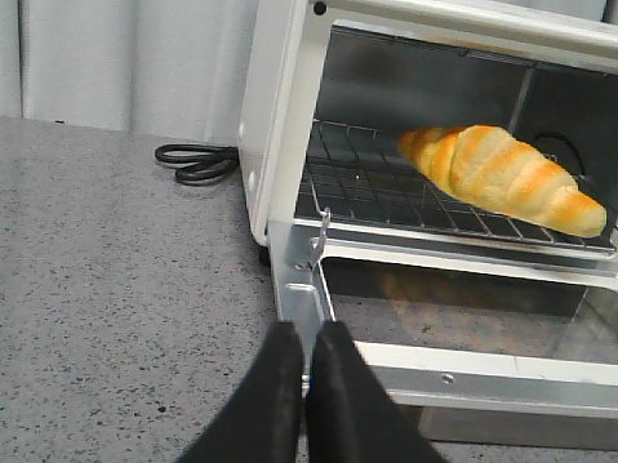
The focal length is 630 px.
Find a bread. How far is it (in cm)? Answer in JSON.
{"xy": [478, 164], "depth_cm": 43.4}
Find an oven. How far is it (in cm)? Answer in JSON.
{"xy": [511, 329], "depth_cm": 44.4}
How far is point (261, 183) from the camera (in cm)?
42.8
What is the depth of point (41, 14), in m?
0.618
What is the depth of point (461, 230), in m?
0.467
